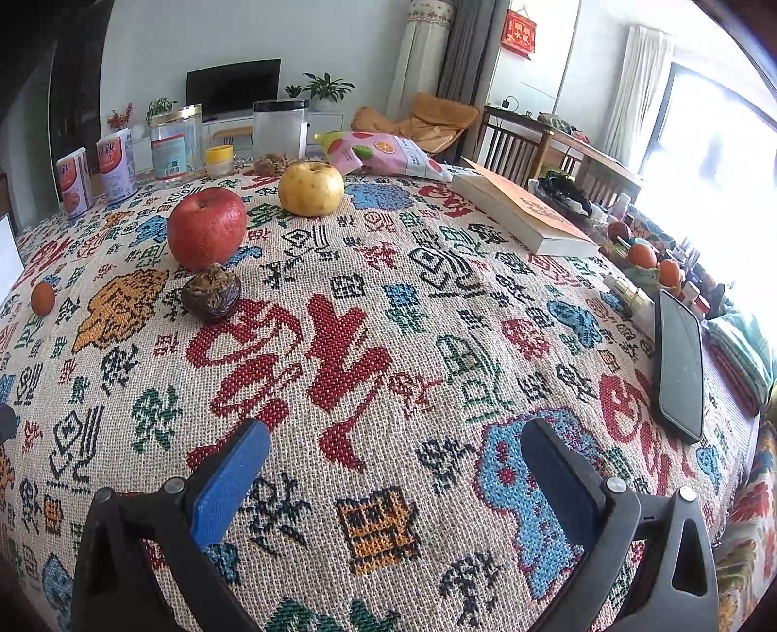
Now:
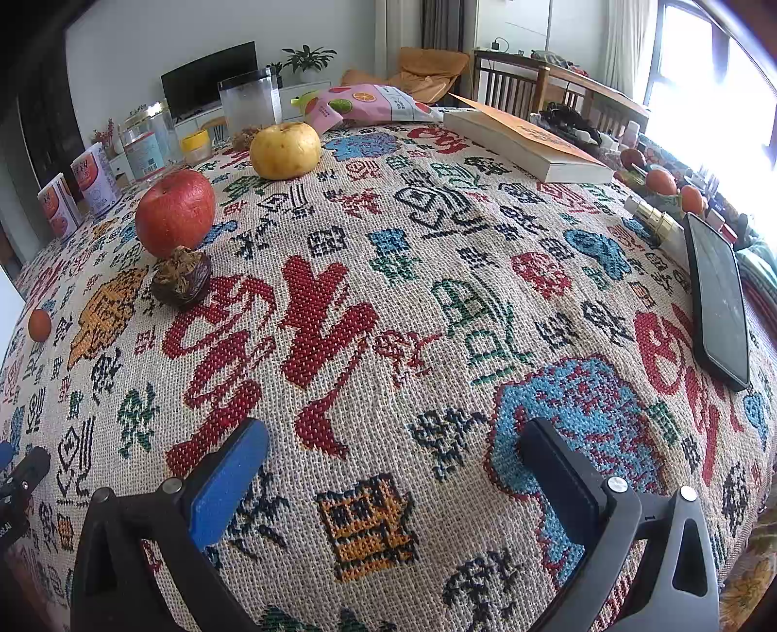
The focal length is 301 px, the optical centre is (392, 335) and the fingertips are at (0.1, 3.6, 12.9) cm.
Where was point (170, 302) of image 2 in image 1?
[196, 313]
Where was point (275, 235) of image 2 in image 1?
[302, 271]
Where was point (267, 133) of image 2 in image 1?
[299, 170]
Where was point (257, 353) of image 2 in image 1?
[284, 376]
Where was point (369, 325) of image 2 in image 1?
[384, 366]
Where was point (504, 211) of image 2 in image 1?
[499, 280]
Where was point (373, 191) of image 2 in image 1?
[391, 247]
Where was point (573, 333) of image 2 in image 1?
[547, 389]
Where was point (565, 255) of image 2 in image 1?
[546, 323]
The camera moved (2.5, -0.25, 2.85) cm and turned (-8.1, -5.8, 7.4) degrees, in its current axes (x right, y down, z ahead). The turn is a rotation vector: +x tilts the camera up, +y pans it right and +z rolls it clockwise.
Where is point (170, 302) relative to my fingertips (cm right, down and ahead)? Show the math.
In image 1: (196, 313)
Lens distortion: too large to triangulate
Depth ≈ 14.4 cm
Right of the camera ≈ -13.4 cm
Down from the camera ≈ -2.0 cm
From the fingertips = (right, down, depth) - fingertips = (-13.4, -2.0, 14.4) - (0.1, 3.6, 12.9) = (-13.5, -5.6, 1.5) cm
Is that point where the fingertips would close? no
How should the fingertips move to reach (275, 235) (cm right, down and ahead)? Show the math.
In image 1: (302, 271)
Lens distortion: too large to triangulate
Depth ≈ 18.1 cm
Right of the camera ≈ -7.8 cm
Down from the camera ≈ -6.7 cm
From the fingertips = (right, down, depth) - fingertips = (-7.8, -6.7, 18.1) - (0.1, 3.6, 12.9) = (-7.9, -10.3, 5.2) cm
Is that point where the fingertips would close? no
